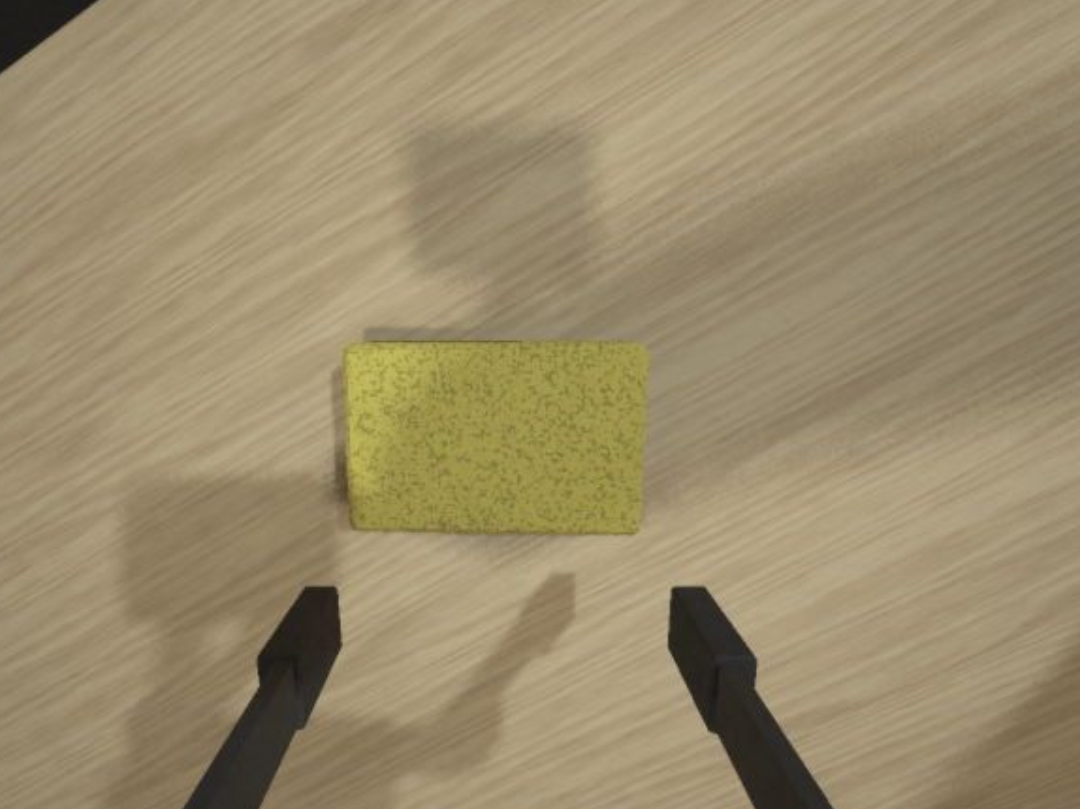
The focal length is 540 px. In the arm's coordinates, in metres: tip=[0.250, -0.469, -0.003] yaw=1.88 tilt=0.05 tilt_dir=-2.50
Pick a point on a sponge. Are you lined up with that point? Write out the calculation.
Sponge: pixel (495, 435)
Going straight down, the gripper lands at: (505, 522)
Offset right in the image ≈ -0.002 m
Offset up in the image ≈ 0.042 m
Image right, in the arm's axes = (cos(yaw), sin(yaw)) = (cos(1.88), sin(1.88)) = (-0.304, 0.953)
Image up, in the arm's axes = (-sin(yaw), cos(yaw)) = (-0.953, -0.304)
Move = offset right × image right + offset up × image up = -0.002 × (-0.304, 0.953) + 0.042 × (-0.953, -0.304) = (-0.039, -0.015) m
New position = tip + move = (0.250, -0.469) + (-0.039, -0.015) = (0.211, -0.484) m
Distance to move = √((-0.039)² + (-0.015)²) = 0.042 m
Lined up (within 0.02 m)? 0.042 ≥ 0.02, so no
